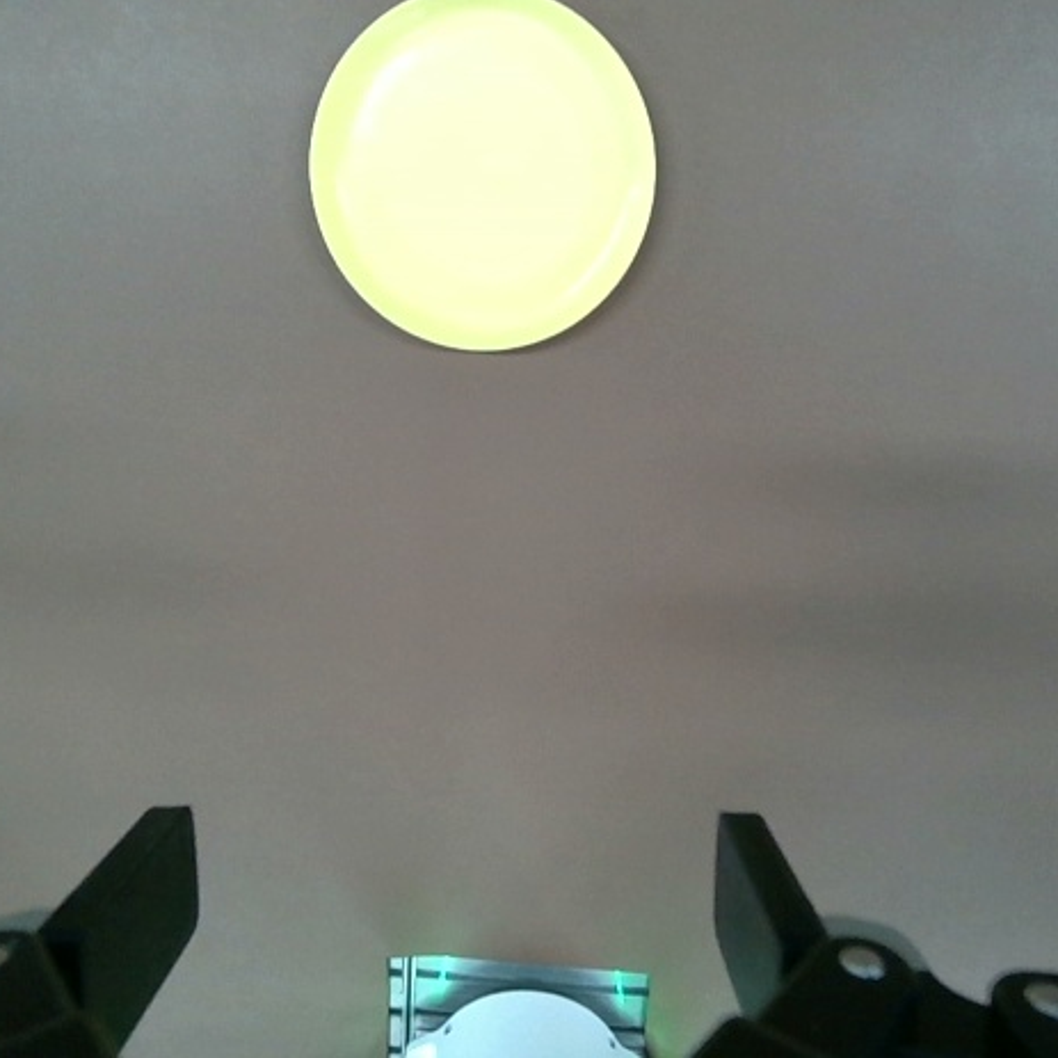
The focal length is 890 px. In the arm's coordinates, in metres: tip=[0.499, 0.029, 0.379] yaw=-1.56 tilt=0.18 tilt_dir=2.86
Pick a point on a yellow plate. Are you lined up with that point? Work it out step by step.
Yellow plate: pixel (481, 138)
Where the gripper would land: (532, 433)
Offset right in the picture ≈ -0.027 m
Offset up in the picture ≈ 0.164 m
Picture right, in the arm's axes = (cos(yaw), sin(yaw)) = (cos(-1.56), sin(-1.56)) = (0.011, -1.000)
Picture up, in the arm's axes = (-sin(yaw), cos(yaw)) = (1.000, 0.011)
Move = offset right × picture right + offset up × picture up = -0.027 × (0.011, -1.000) + 0.164 × (1.000, 0.011) = (0.164, 0.029) m
Goal = tip + move = (0.499, 0.029) + (0.164, 0.029) = (0.663, 0.058) m
Length of the move = √(0.164² + 0.029²) = 0.167 m
Lined up (within 0.02 m)? 0.167 ≥ 0.02, so no
